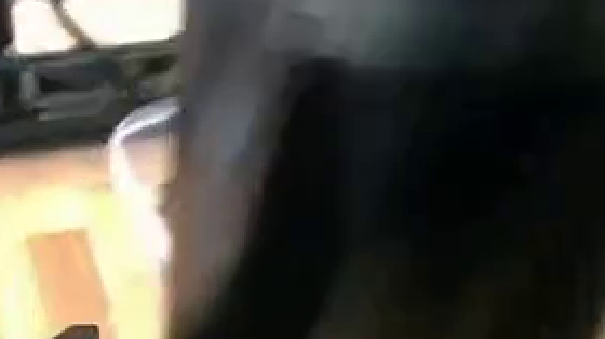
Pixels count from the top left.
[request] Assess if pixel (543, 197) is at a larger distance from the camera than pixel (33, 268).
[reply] No.
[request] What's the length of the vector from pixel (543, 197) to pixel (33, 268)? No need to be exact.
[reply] 27cm.
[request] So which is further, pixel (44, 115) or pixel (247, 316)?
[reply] Pixel (44, 115).
